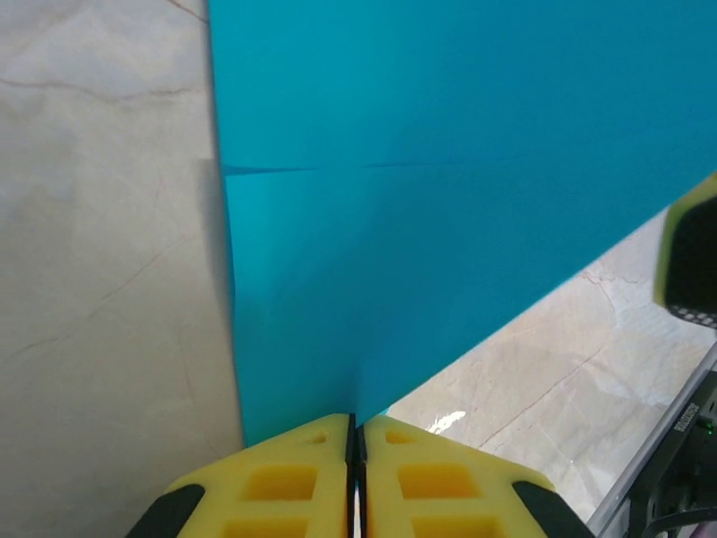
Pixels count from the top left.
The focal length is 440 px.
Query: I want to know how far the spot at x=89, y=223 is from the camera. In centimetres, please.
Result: ~6.2 cm
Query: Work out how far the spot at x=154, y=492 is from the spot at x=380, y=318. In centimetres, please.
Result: ~5.7 cm
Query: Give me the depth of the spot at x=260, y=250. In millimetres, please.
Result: ~80 mm
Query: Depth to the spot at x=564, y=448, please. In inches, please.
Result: ~7.4 in
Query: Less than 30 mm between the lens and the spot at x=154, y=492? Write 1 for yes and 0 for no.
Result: 0
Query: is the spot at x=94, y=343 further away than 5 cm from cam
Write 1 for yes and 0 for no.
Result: 1
